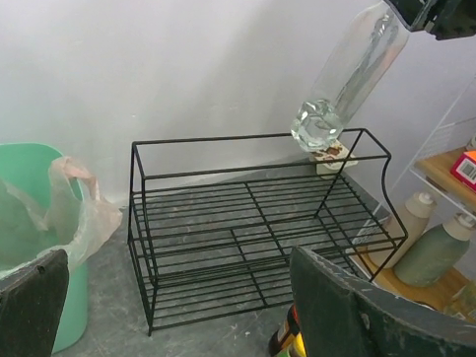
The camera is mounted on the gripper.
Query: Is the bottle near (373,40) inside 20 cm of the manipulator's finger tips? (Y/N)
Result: N
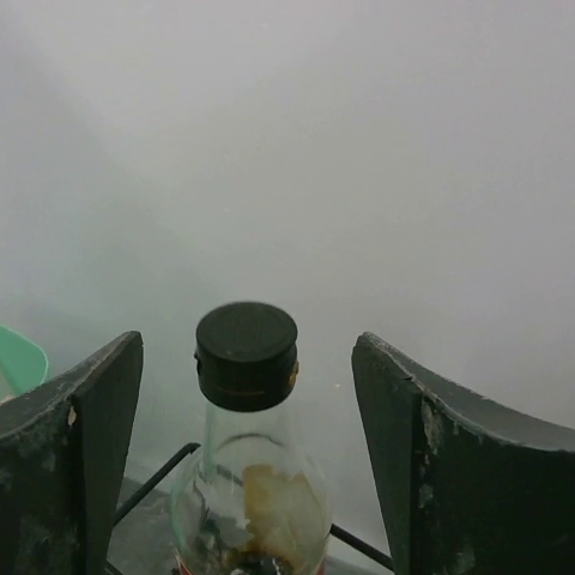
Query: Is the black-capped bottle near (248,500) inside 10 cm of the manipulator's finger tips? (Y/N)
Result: Y
